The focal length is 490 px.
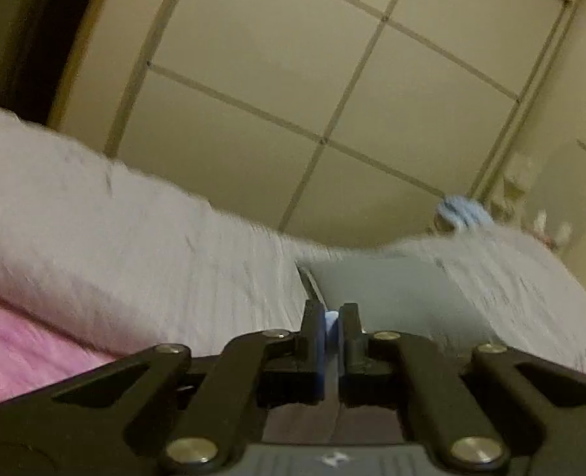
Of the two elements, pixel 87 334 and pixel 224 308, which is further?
pixel 224 308

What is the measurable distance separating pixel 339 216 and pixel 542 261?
125.8 centimetres

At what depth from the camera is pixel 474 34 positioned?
2.161 meters

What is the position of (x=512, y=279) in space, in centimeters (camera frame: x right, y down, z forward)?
(62.5, 12.7, 127.2)

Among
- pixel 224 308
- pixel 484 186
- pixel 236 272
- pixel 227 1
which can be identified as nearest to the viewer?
pixel 224 308

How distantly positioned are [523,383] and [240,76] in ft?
7.418

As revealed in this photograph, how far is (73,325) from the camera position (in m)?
0.801

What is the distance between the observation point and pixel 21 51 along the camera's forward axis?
2.649 m

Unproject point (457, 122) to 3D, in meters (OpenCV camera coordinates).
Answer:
(0.860, -0.601, 2.355)

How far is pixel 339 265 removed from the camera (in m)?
1.195

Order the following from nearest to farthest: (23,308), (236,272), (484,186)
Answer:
1. (23,308)
2. (236,272)
3. (484,186)

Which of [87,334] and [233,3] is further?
[233,3]

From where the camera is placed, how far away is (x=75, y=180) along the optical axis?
42.81 inches

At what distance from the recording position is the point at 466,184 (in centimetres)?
250.3

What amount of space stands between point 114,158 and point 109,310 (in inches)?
65.41

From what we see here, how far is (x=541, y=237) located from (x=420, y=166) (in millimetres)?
773

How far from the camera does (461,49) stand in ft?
7.188

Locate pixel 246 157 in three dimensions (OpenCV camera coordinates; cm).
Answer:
(-23.0, -39.3, 233.2)

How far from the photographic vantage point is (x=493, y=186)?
2.412 m

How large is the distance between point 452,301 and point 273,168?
1.449m

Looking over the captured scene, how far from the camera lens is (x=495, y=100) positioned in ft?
7.604

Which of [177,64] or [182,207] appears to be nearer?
[182,207]

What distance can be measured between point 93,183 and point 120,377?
1.139 m
